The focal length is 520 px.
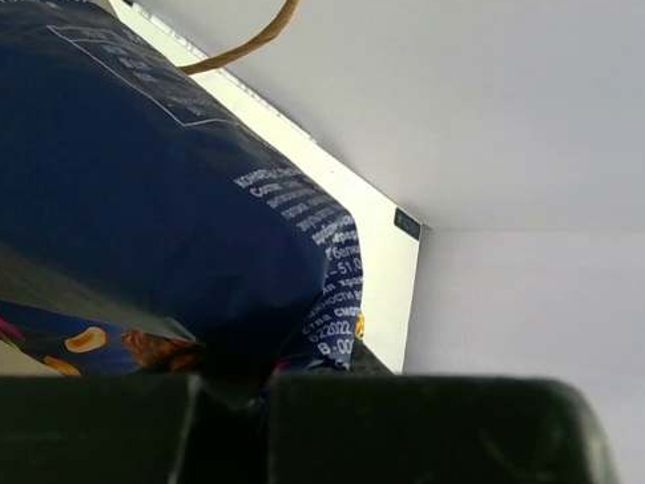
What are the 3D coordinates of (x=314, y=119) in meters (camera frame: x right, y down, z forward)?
(-0.011, -0.164, 0.694)

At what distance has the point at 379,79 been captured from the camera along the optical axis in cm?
57.5

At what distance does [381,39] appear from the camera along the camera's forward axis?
504 millimetres

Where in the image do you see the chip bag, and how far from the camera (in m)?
(81, 186), 0.099 m

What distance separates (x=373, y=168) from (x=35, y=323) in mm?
711

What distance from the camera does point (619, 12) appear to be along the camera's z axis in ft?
1.355

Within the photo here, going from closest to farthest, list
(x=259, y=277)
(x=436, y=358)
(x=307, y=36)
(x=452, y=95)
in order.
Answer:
(x=259, y=277) < (x=307, y=36) < (x=452, y=95) < (x=436, y=358)

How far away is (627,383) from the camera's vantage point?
823 millimetres

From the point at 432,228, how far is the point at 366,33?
61.6 centimetres

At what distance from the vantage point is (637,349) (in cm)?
82.6

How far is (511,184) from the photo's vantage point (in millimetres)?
780

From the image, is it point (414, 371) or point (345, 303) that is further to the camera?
point (414, 371)

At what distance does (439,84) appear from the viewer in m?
0.562

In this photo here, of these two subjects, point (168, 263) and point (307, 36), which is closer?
point (168, 263)

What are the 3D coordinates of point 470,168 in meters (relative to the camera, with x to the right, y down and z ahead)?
(0.214, -0.107, 0.753)

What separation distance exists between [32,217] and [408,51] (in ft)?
1.567

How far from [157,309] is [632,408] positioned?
914 millimetres

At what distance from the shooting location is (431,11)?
1.486 ft
